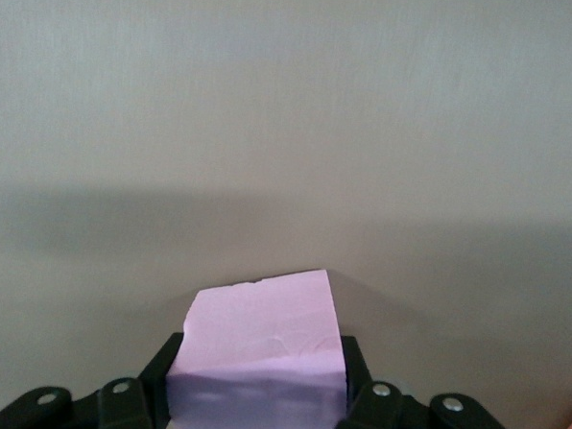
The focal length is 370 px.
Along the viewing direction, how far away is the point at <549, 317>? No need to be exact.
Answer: The camera depth at the point at <549, 317> is 17 cm.
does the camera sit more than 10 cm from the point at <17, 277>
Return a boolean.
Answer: True
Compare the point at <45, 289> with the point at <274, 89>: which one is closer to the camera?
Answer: Measured from the camera, the closer of the point at <45, 289> and the point at <274, 89> is the point at <274, 89>.
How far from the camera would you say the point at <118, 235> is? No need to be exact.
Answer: The point at <118, 235> lies at roughly 17 cm from the camera.
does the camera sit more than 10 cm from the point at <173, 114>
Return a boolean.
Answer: True
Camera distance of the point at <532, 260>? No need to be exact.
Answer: From the lens, the point at <532, 260> is about 17 cm away.
